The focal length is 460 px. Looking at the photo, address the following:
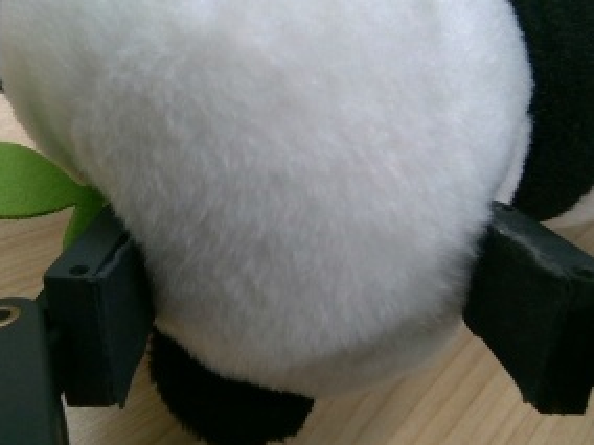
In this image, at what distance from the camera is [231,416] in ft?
0.39

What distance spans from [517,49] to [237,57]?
0.06 meters

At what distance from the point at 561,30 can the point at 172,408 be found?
5.07 inches

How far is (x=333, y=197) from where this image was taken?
0.08 m

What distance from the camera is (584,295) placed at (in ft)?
0.23

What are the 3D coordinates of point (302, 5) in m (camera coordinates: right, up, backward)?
(0.001, 0.038, -0.078)

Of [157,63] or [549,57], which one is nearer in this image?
[157,63]

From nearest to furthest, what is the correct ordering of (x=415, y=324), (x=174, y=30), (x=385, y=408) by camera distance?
1. (x=174, y=30)
2. (x=415, y=324)
3. (x=385, y=408)

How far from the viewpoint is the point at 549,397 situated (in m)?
0.08

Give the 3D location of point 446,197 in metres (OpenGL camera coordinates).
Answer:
(0.028, 0.005, -0.090)

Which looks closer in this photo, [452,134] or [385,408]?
[452,134]

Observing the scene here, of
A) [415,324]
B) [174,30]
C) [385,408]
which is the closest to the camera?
[174,30]

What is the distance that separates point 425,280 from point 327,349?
0.079 ft

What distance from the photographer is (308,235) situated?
0.08m

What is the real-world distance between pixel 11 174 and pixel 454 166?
0.14 metres

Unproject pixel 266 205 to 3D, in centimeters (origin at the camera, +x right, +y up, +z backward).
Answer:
(-0.6, 0.3, -8.0)

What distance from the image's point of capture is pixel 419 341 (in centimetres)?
10.0

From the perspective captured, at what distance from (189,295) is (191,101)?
34 millimetres

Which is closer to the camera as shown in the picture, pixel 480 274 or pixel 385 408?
pixel 480 274

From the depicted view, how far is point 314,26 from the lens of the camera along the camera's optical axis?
0.257ft

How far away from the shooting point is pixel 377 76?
0.267ft

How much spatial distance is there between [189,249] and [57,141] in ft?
0.13

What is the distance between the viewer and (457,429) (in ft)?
0.49
